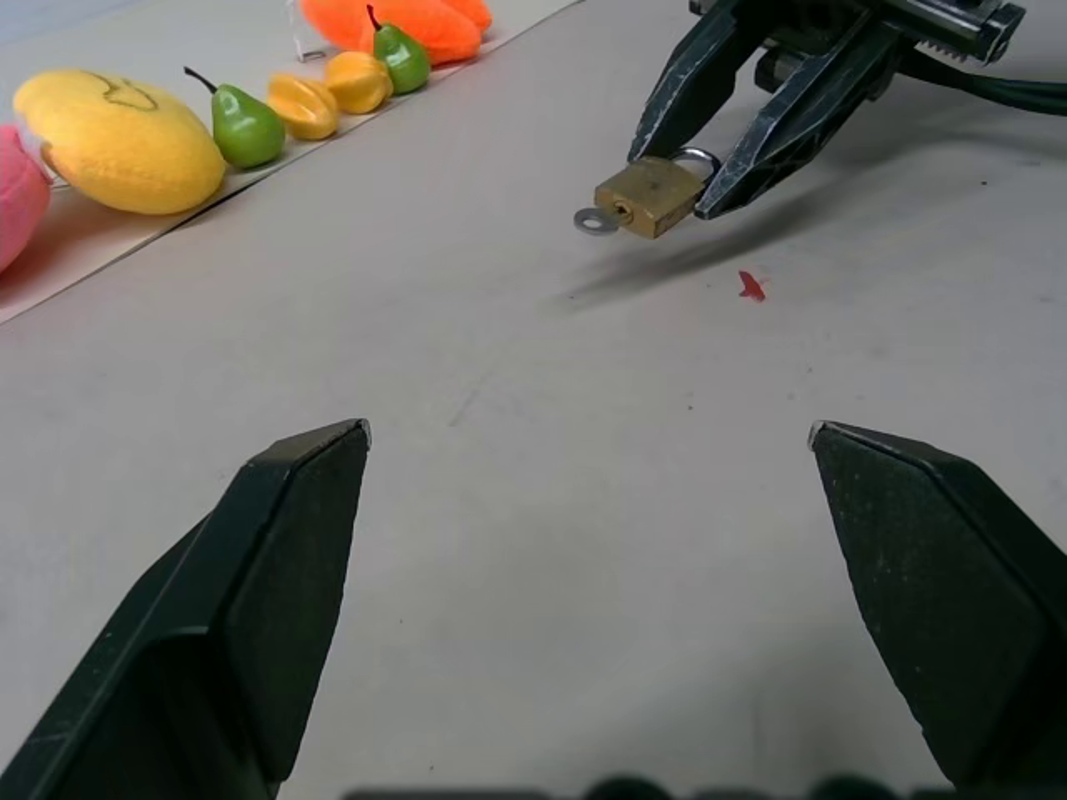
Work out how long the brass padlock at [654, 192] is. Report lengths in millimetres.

42 mm

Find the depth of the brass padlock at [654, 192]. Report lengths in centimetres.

18.3 cm

